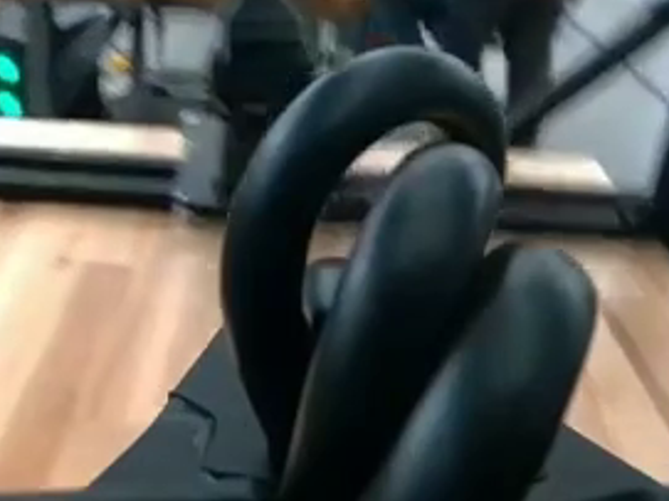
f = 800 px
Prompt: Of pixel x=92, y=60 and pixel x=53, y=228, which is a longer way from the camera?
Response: pixel x=92, y=60

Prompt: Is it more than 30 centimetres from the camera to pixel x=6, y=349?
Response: Yes

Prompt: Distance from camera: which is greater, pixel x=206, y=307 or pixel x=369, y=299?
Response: pixel x=206, y=307

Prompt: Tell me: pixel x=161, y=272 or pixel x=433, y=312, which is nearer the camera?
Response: pixel x=433, y=312

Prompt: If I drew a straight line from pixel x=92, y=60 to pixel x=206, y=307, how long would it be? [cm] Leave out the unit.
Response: 187.0

